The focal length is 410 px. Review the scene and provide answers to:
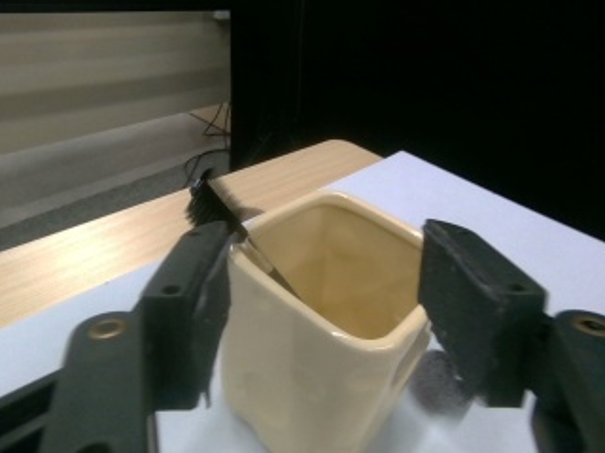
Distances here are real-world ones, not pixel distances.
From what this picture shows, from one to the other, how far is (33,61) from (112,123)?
30.7cm

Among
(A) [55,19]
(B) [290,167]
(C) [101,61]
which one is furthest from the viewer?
(C) [101,61]

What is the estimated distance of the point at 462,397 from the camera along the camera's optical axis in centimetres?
23.2

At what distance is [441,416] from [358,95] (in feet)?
3.446

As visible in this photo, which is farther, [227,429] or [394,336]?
[227,429]

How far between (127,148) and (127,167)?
75 millimetres

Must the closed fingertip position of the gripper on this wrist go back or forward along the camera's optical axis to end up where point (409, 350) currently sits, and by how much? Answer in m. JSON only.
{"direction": "forward", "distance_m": 0.041}

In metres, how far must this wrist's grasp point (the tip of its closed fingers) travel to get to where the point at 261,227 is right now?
0.072

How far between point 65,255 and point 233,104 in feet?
3.532

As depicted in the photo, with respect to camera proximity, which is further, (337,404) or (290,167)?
(290,167)

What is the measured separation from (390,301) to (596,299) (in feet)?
0.787

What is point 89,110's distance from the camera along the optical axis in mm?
1298

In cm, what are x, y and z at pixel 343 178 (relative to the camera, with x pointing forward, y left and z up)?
(45.8, -4.5, 5.3)

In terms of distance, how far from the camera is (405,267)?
203 mm

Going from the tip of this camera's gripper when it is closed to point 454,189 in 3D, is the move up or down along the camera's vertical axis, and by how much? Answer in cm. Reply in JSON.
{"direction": "up", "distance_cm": 5.0}

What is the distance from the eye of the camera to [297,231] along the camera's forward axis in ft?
0.683

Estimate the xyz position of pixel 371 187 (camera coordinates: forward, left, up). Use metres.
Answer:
(0.450, -0.075, 0.042)

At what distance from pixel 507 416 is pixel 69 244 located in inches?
13.48

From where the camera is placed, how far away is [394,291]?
0.214m

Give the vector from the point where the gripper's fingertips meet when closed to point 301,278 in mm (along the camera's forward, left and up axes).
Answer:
(119, 6, -22)

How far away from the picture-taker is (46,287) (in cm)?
29.4

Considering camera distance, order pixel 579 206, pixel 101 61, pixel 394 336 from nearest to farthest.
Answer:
pixel 394 336
pixel 579 206
pixel 101 61

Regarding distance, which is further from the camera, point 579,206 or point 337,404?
point 579,206

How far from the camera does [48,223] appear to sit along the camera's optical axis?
1338 millimetres

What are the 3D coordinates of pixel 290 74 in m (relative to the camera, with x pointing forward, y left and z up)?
(1.309, 0.040, 0.486)

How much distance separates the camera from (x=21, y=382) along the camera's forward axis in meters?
0.213

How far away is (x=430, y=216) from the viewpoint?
420mm
